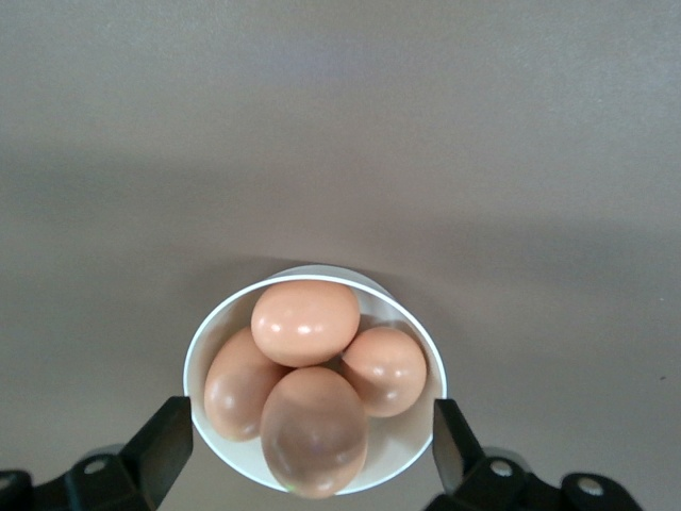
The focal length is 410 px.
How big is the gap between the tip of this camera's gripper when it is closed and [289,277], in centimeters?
5.4

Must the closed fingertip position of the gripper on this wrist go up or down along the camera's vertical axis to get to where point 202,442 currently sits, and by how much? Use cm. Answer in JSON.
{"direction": "down", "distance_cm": 5.5}

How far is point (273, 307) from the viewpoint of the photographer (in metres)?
0.177

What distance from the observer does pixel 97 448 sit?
0.846 feet

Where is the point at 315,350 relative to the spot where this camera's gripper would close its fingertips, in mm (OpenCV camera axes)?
(-1, -19, 16)

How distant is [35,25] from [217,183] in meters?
0.103

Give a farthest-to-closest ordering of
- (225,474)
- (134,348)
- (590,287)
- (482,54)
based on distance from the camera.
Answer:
(225,474) → (134,348) → (590,287) → (482,54)

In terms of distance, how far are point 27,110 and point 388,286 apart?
0.195m

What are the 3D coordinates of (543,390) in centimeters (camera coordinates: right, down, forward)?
(11.4, 7.6, 23.2)

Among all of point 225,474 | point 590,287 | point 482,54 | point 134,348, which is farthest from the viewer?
point 225,474

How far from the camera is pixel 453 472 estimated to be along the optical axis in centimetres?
12.0

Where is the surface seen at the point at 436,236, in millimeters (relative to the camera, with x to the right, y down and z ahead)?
(47, -10, 206)

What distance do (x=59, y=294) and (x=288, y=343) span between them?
0.467 ft

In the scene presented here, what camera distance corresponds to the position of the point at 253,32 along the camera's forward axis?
18.0 centimetres

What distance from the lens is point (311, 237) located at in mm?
209

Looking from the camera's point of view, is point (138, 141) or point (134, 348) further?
point (134, 348)

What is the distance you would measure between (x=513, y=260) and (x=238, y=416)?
6.02 inches

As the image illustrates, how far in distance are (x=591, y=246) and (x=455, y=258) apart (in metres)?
0.068

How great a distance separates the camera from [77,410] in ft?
0.817

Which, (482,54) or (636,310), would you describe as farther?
(636,310)

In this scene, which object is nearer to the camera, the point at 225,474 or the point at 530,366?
the point at 530,366

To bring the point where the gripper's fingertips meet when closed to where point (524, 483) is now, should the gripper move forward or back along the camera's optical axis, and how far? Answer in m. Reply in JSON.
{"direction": "back", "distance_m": 0.065}

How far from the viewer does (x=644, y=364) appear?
22.5 centimetres

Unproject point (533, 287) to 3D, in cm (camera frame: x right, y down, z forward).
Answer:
(9.9, 1.6, 21.3)

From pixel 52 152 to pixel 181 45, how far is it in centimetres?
8.4

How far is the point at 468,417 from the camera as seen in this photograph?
0.240 meters

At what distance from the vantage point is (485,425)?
241mm
